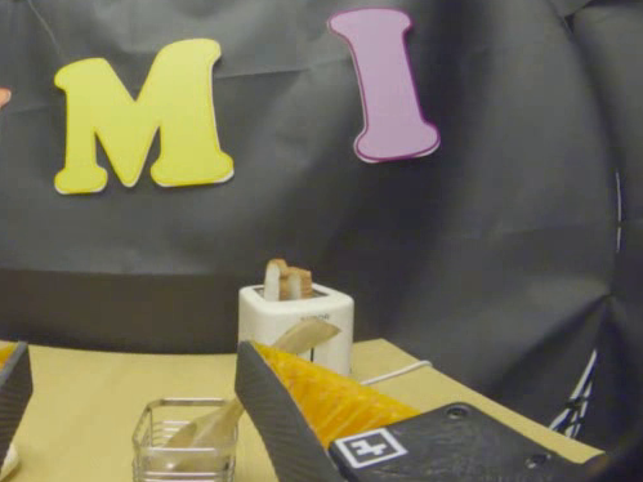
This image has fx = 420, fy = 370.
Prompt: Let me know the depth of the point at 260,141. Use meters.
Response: 0.697 m.

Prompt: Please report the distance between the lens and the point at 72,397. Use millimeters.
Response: 479 mm.

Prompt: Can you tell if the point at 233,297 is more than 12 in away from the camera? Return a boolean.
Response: True

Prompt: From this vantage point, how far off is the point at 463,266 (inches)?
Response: 28.2 in.

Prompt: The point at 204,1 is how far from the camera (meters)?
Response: 0.702 m.

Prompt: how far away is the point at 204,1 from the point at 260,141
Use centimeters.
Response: 35.7 cm.

